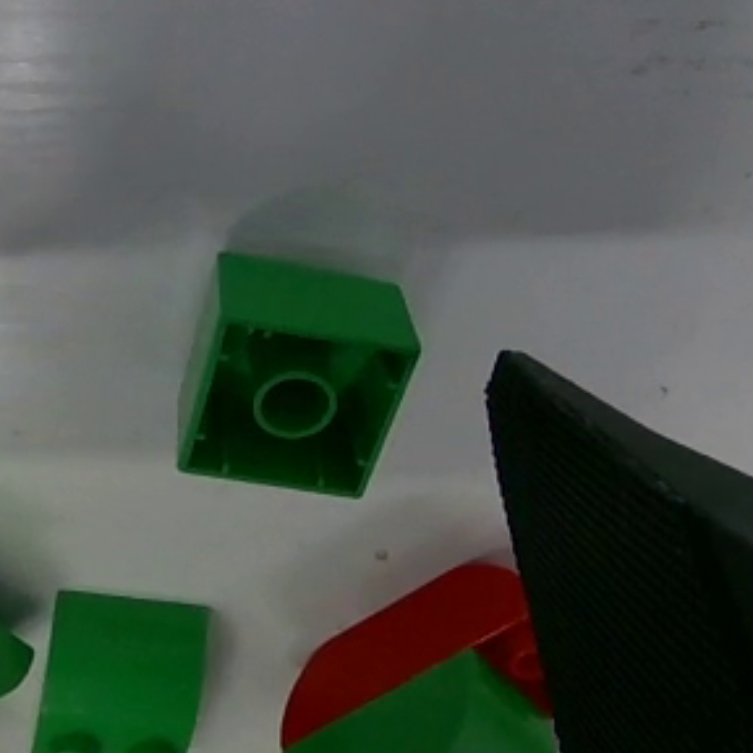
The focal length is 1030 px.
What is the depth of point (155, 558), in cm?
20.5
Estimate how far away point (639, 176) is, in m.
0.164
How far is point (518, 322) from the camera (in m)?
0.178
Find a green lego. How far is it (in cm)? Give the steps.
Position in the image: (304, 354)
Endpoints: (279, 484), (319, 271)
Size in the image = √((319 - 279)² + (484 - 271)²) = 217 px
Physical size ≈ 3.5 cm
Depth = focal length × physical size / size in the image = 1030 × 3.5 / 217 = 16.6 cm
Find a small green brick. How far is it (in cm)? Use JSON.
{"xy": [456, 725], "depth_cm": 18.5}
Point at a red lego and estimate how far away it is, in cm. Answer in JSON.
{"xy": [474, 607], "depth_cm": 19.9}
